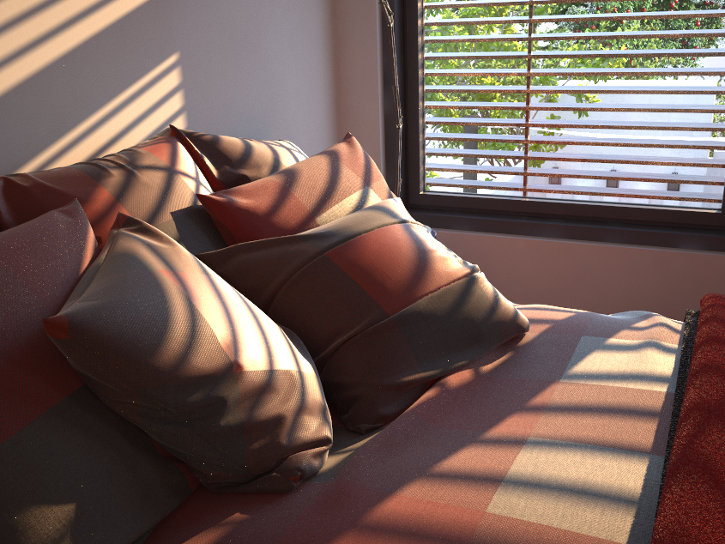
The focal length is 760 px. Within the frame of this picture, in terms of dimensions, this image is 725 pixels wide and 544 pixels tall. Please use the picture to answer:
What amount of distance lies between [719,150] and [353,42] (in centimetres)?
156

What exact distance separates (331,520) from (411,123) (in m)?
2.47

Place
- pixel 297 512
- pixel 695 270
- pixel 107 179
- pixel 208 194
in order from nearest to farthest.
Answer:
pixel 297 512 → pixel 107 179 → pixel 208 194 → pixel 695 270

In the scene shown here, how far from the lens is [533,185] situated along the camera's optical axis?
3299 mm

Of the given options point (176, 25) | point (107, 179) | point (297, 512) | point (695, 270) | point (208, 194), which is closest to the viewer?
point (297, 512)

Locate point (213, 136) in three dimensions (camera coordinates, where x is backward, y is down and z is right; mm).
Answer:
(-2230, -392, -434)

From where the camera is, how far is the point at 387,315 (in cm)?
166

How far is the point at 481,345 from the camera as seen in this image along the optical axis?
178 centimetres

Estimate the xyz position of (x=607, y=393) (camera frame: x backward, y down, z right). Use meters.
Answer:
(-1.58, 0.26, 0.51)

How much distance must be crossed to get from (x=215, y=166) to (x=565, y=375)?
1137 mm

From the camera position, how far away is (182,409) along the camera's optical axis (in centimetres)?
125

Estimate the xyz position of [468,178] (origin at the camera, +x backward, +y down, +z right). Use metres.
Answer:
(-3.42, -0.42, 0.48)

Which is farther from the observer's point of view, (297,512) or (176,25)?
(176,25)

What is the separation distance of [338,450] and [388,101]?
7.12 ft

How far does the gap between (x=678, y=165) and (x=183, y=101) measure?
1923 mm

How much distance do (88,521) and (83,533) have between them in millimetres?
19

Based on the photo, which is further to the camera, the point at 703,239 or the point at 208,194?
the point at 703,239

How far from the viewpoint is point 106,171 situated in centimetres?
181

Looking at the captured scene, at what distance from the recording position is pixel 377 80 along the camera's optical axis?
3287 mm

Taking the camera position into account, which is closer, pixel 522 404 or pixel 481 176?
pixel 522 404

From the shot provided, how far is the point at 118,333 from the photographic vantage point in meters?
1.19

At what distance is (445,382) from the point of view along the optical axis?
5.45 ft

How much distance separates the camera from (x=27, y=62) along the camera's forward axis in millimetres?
1900
